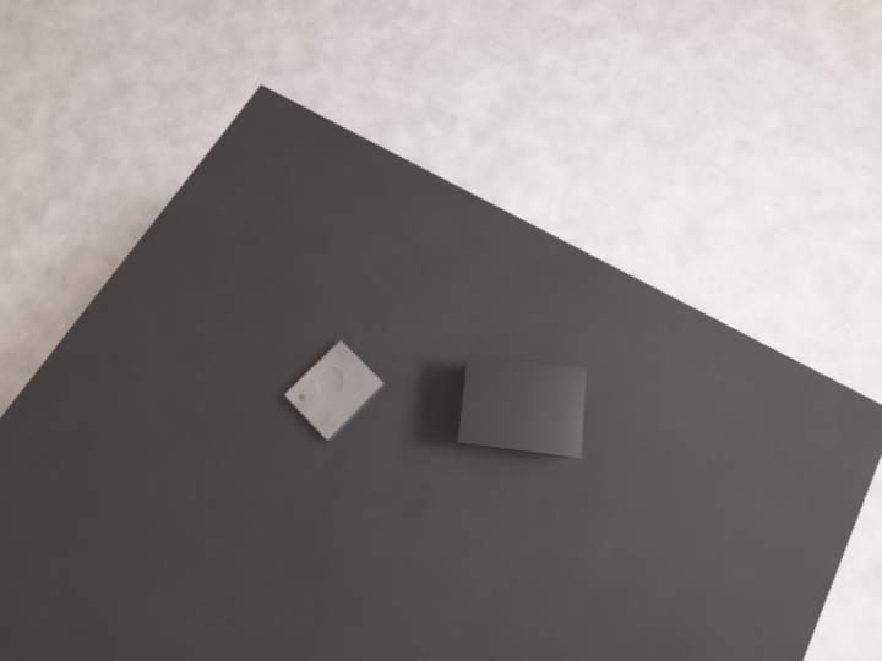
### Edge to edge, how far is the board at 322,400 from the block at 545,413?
Approximately 77 mm.

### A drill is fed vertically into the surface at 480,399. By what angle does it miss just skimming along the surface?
Approximately 90°.

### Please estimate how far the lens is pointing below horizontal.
Approximately 76°.

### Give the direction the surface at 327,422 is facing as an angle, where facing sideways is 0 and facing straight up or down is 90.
Approximately 90°.

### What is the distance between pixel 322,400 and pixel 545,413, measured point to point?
Approximately 208 mm.

